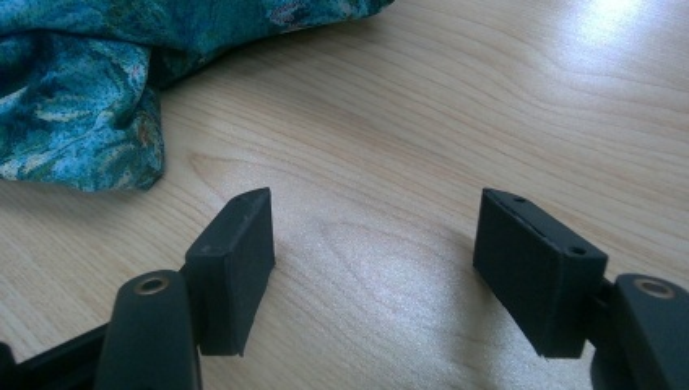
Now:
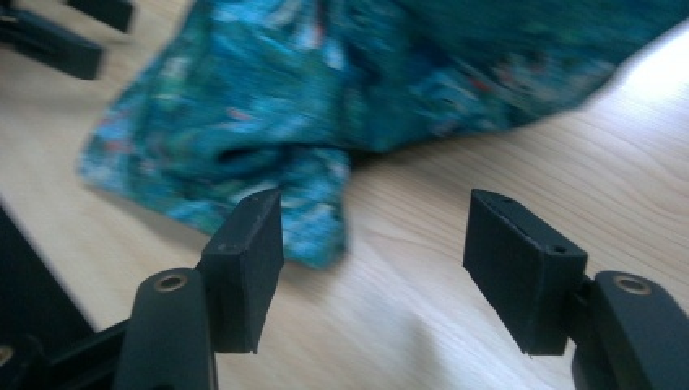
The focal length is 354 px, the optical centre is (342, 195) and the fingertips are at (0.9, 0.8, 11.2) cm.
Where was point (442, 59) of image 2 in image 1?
out of view
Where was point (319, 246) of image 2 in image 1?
[91, 163]
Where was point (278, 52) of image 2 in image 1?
out of view
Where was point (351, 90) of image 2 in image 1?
out of view
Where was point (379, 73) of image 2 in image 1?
out of view
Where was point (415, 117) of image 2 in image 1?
[243, 1]
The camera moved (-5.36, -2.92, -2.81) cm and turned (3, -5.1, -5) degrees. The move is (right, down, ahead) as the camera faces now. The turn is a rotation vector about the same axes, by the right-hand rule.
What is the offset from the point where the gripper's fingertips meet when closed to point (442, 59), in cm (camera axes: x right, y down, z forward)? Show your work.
Same point in image 1: out of view, so can't triangulate
Estimated depth ≈ 15.7 cm
Right of the camera = (x - centre x) * depth / focal length = (442 - 342) * 15.7 / 354 = 4.4 cm
Down from the camera = (y - centre y) * depth / focal length = (59 - 195) * 15.7 / 354 = -6.0 cm
Offset = (right, down, depth) - fingertips = (4.4, -6.0, 15.7) - (0.9, 0.8, 11.2) = (3.5, -6.8, 4.5) cm
Between the fingers? no
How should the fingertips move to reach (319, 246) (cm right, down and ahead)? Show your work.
Same point in image 1: (91, 163)
Lens distortion: small
With the camera's turn undone = (91, 163) rotated by (-3, 5.1, 5) degrees = (139, 164)
Disparity in x = 139 - 319 = -180 px
Pixels from centre = 139 - 342 = -203 px
Depth = (focal length * move right - pixels from centre * move ahead) / disparity = (354 * (-5.36) - (-203) * (-2.81)) / (-180) = (-1897.44 - 570.43) / (-180) = -2467.87 / (-180) = 13.7 cm
Right of the camera = (x - centre x) * depth / focal length = (319 - 342) * 13.7 / 354 = -0.9 cm
Down from the camera = (y - centre y) * depth / focal length = (246 - 195) * 13.7 / 354 = 2.0 cm
Offset = (right, down, depth) - fingertips = (-0.9, 2.0, 13.7) - (0.9, 0.8, 11.2) = (-1.8, 1.2, 2.5) cm
Between the fingers? no
